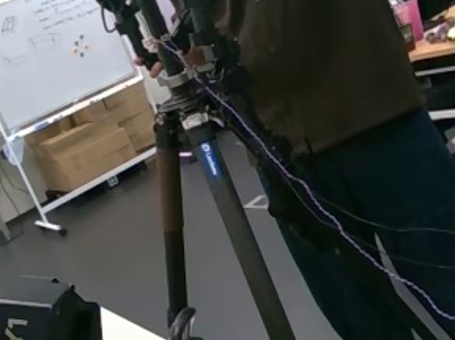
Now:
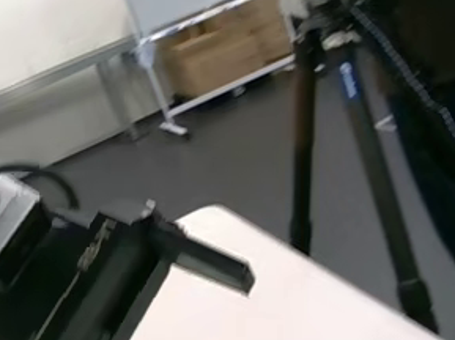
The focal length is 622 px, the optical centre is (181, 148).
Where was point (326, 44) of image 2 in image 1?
[186, 125]
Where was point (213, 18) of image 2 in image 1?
[81, 110]
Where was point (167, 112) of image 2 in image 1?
[41, 209]
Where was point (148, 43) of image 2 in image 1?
[17, 139]
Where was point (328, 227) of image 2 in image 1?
[211, 311]
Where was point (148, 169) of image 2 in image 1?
[24, 270]
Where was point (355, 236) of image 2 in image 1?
[238, 318]
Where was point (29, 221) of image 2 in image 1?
moved
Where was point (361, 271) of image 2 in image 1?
out of view
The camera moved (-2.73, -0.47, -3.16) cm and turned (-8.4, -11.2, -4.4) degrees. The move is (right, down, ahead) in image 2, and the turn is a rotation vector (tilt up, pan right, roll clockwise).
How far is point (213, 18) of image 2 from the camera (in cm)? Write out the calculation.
In image 1: (81, 110)
Lens distortion: small
With the camera's turn undone = (81, 110) rotated by (8.4, 11.2, 4.4) degrees = (210, 15)
Shift in x = 210 - 213 = -3 px, too small to triangulate
Depth ≈ 508.3 cm
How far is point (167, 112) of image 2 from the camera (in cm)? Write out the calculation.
In image 1: (41, 209)
Lens distortion: small
With the camera's turn undone = (41, 209) rotated by (8.4, 11.2, 4.4) degrees = (165, 111)
Shift in x = 165 - 167 = -2 px, too small to triangulate
Depth ≈ 505.6 cm
